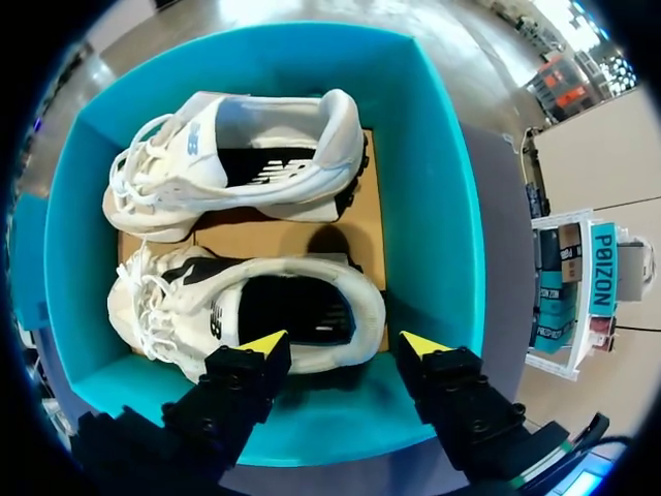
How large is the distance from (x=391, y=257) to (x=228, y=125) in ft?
0.65

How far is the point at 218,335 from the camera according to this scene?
0.338 ft

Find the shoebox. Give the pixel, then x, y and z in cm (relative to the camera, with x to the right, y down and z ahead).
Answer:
(440,206), at (6.2, -3.1, 12.9)

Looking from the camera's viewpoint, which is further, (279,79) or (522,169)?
(522,169)

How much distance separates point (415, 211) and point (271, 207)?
12.6 cm

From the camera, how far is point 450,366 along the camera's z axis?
0.224 ft

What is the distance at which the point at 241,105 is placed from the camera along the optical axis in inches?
4.79

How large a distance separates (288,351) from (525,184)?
18.50 inches

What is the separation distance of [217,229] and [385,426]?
0.23 m

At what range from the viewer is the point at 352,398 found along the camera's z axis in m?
0.14

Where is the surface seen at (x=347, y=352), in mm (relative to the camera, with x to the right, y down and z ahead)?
(1, 56, 114)

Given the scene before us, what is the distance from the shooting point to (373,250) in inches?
9.10

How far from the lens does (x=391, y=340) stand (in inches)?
8.73

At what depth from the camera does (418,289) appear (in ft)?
0.54

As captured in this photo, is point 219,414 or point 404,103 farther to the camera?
point 404,103

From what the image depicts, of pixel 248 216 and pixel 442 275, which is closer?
pixel 442 275

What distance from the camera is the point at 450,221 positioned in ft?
0.39

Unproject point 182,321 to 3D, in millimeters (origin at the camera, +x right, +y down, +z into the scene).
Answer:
(-107, 44, 108)
